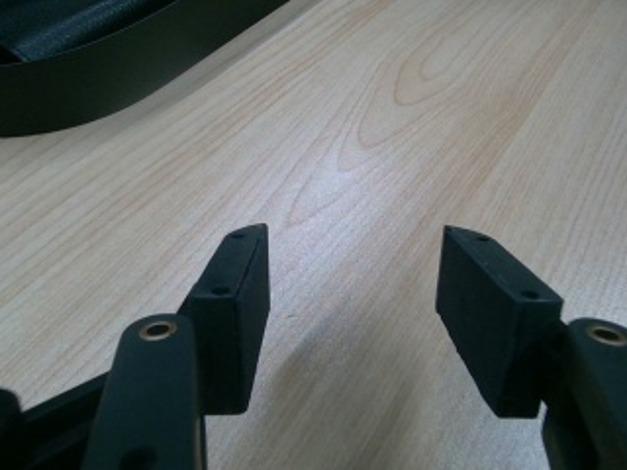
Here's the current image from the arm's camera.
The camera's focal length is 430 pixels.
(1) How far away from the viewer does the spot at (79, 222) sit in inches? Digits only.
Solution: 5.9
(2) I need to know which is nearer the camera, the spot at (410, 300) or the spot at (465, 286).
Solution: spot at (465, 286)
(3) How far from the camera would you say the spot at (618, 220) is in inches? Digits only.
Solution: 5.6
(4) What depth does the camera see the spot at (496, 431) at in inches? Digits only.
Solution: 4.2
